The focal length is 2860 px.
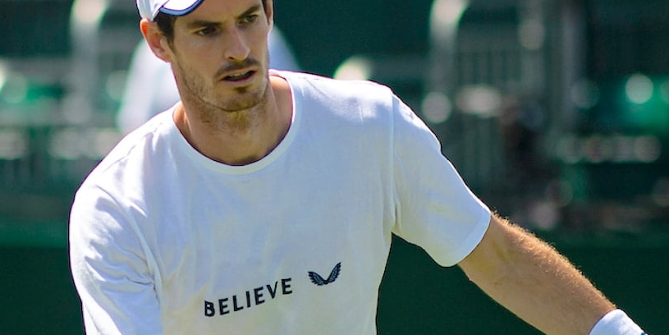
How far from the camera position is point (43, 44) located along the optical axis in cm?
2222

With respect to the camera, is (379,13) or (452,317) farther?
(379,13)

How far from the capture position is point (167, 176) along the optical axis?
6.98 meters

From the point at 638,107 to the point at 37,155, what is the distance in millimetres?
4094

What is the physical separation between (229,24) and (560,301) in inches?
43.2

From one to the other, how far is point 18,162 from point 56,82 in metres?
1.39

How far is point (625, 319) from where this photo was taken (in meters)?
7.04

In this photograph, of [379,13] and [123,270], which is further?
[379,13]

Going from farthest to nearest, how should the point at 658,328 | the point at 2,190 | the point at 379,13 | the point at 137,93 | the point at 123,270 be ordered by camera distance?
the point at 379,13 > the point at 2,190 > the point at 137,93 > the point at 658,328 > the point at 123,270

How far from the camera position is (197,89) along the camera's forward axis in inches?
272

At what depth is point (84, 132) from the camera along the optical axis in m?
18.5

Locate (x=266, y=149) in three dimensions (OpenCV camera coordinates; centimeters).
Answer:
(-17, -4, 709)

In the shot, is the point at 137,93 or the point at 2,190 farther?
the point at 2,190

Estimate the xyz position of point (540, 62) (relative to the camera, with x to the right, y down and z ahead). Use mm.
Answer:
(1331, -676, 18501)

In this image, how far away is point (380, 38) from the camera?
2240 cm

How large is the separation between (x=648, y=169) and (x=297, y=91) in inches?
435

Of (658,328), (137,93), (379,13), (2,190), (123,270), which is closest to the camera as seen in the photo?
(123,270)

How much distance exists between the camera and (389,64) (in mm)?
20889

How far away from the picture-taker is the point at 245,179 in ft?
22.9

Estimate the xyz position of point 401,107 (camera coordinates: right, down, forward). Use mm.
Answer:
(172, -154, 7301)

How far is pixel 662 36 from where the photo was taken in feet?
64.8

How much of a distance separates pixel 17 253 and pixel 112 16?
731cm

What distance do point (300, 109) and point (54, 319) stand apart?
19.5ft
